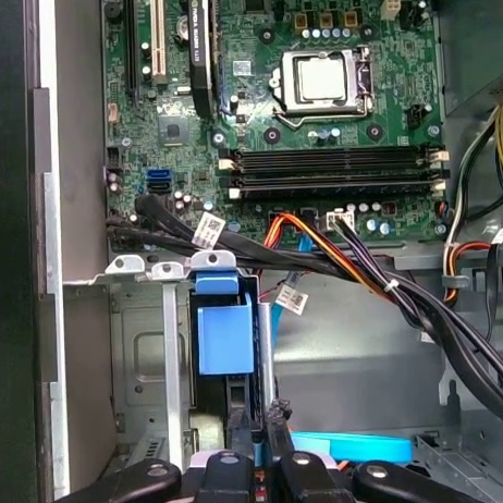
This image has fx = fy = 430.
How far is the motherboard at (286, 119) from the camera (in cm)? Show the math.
Physical span ≈ 24.4 cm
Edge pixels: (106, 119), (440, 119)
Span in the image = 440 − 106 = 334 px
Depth = focal length × physical span ÷ span in the image = 430 × 24.4 ÷ 334 = 31.4 cm
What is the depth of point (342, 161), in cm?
30.3
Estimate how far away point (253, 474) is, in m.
0.110
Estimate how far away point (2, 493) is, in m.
0.147
